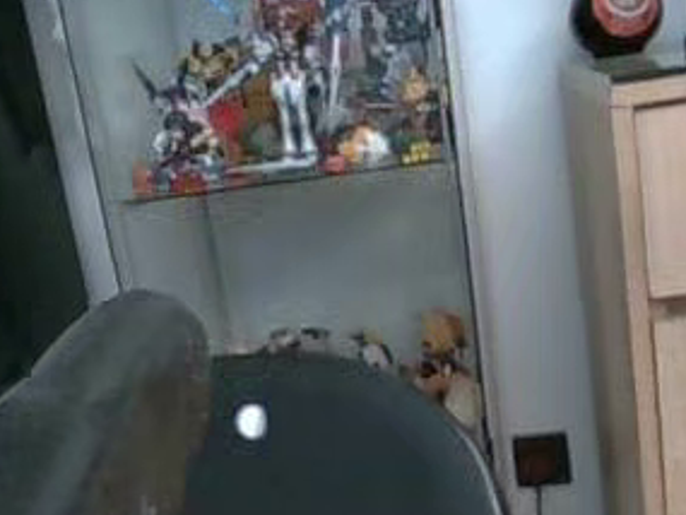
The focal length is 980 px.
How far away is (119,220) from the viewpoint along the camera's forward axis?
1082 mm

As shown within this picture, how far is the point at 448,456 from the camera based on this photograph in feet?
1.938

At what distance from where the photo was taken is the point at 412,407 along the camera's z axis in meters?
0.603

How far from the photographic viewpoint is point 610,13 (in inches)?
46.76

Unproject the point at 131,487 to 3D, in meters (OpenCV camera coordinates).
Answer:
(-0.016, 0.018, 0.074)

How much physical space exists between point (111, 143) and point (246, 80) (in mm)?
170

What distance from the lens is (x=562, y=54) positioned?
1276mm

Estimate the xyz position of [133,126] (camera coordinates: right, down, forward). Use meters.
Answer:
(-0.238, -0.148, 1.126)

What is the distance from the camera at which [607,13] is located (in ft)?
3.896

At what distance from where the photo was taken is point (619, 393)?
922 mm

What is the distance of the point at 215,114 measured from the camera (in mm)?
1139

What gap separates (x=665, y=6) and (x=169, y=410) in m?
1.253

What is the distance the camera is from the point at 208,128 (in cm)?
113.1

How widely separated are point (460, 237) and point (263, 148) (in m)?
0.258

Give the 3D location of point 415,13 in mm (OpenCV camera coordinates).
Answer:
(91, -300, 1231)
